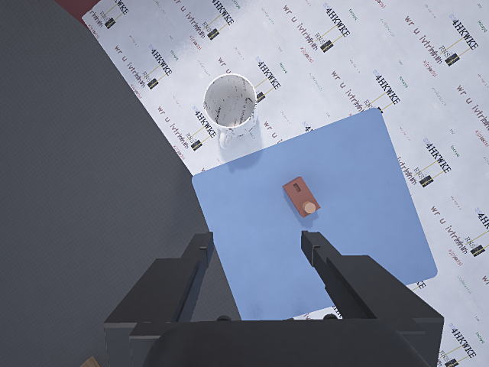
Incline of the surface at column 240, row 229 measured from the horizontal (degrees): 0 deg
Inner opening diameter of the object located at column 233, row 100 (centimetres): 8.5 cm
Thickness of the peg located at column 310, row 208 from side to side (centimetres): 1.9 cm
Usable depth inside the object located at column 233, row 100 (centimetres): 8.2 cm
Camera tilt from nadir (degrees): 6 deg
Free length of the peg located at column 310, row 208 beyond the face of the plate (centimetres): 2.0 cm
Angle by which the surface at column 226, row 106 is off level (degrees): 1 deg
